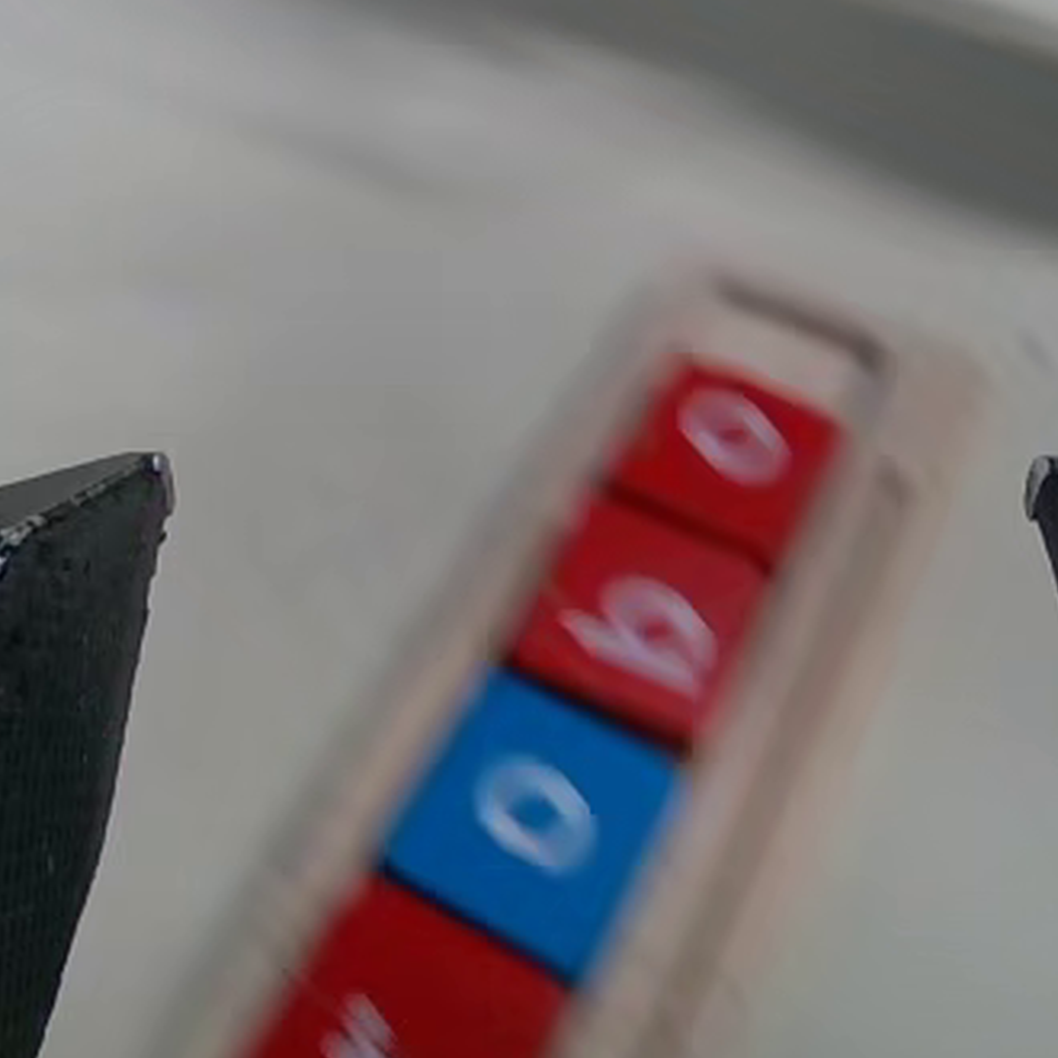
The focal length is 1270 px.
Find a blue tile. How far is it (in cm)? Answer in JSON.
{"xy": [533, 822], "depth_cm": 17.0}
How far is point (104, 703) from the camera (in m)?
0.089
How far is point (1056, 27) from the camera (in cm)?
28.9
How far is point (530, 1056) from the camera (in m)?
0.151
